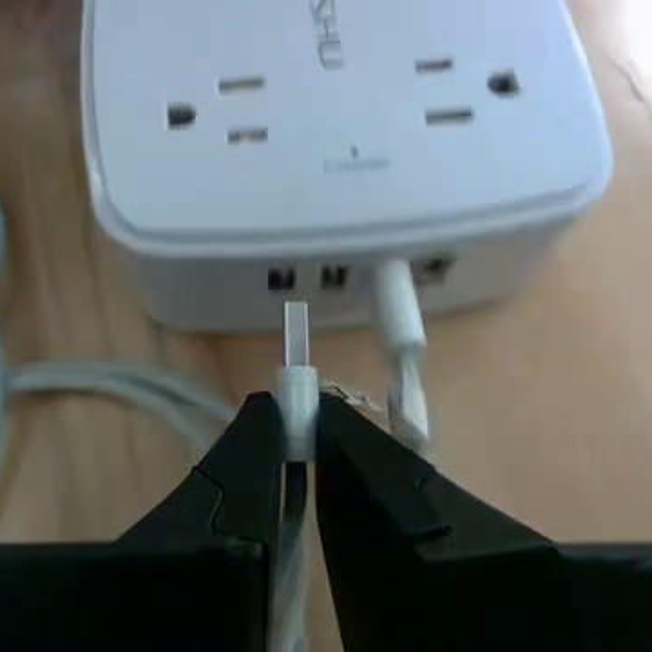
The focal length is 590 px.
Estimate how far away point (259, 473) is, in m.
0.074
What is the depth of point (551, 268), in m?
0.143
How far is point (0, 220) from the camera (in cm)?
15.3
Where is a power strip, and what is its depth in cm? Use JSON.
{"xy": [335, 154], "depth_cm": 10.2}
